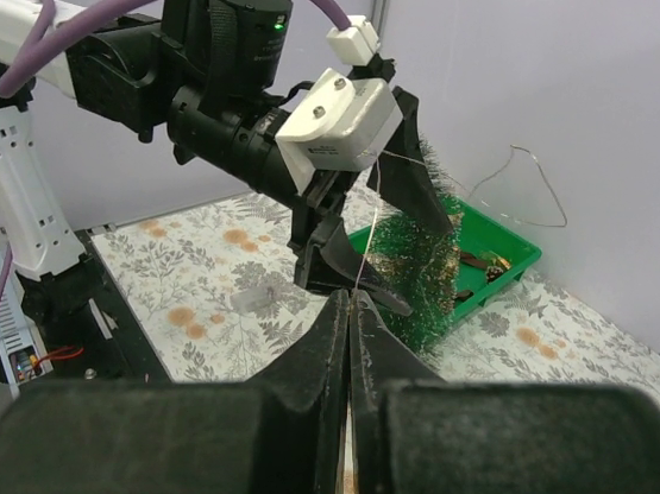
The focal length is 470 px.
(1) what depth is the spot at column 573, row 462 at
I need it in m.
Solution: About 0.030m from the camera.
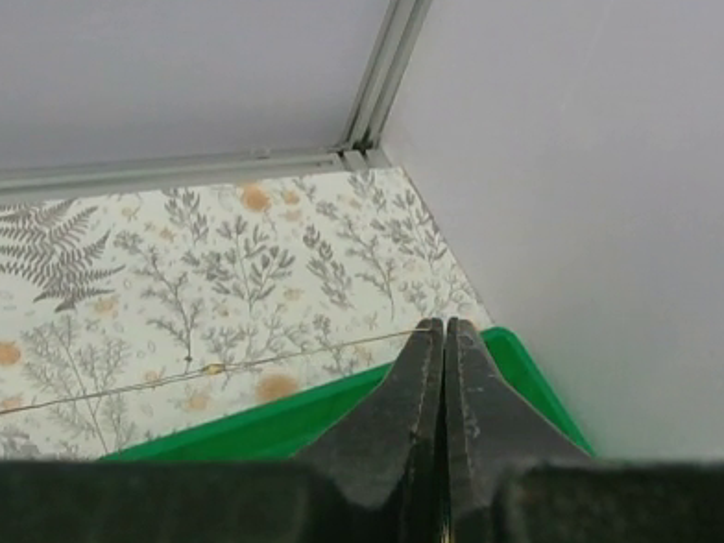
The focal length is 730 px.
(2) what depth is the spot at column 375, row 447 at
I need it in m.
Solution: About 0.083m from the camera.
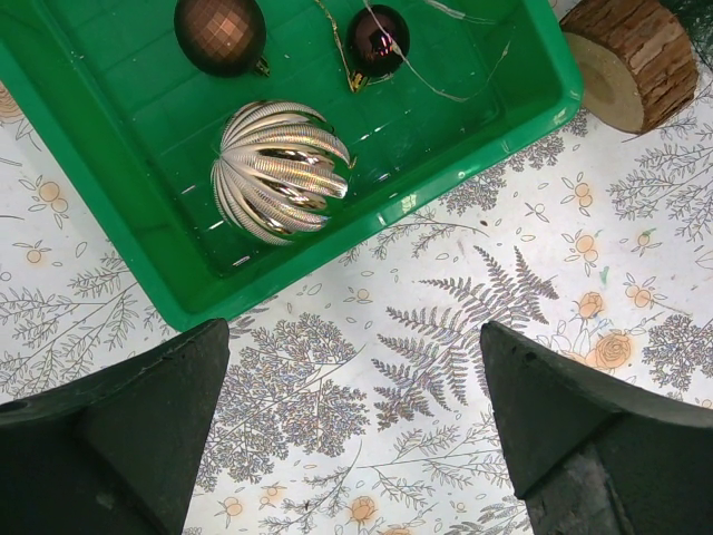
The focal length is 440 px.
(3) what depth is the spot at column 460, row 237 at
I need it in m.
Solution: About 0.290m from the camera.
